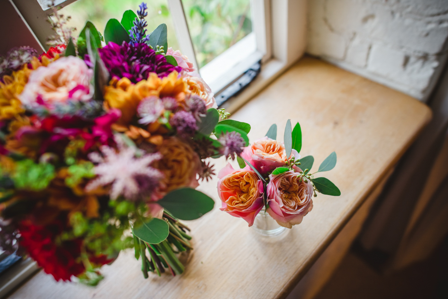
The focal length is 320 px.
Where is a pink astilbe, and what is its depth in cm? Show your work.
Pixel: (125, 171)
Endpoints: (88, 157), (160, 178)
Size in the image = sqrt((160 - 88)**2 + (178 - 157)**2) = 75 px
Actual size ~ 6.4 cm
Depth = focal length * actual size / size in the image = 320 * 6.4 / 75 = 27.3 cm
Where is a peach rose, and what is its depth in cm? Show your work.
Pixel: (59, 82)
Endpoints: (19, 95), (93, 73)
Size in the image = sqrt((93 - 19)**2 + (95 - 73)**2) = 77 px
Actual size ~ 7.3 cm
Depth = focal length * actual size / size in the image = 320 * 7.3 / 77 = 30.3 cm
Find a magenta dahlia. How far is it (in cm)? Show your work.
Pixel: (135, 61)
Endpoints: (100, 55), (181, 70)
Size in the image = sqrt((181 - 100)**2 + (70 - 55)**2) = 82 px
Actual size ~ 9.1 cm
Depth = focal length * actual size / size in the image = 320 * 9.1 / 82 = 35.5 cm
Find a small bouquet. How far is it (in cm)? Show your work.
Pixel: (274, 180)
Endpoints: (219, 195), (335, 162)
Size in the image = sqrt((335 - 219)**2 + (195 - 162)**2) = 121 px
Actual size ~ 16.7 cm
Depth = focal length * actual size / size in the image = 320 * 16.7 / 121 = 44.2 cm
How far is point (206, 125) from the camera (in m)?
0.368
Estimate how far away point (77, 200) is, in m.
0.302
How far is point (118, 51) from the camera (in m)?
0.354
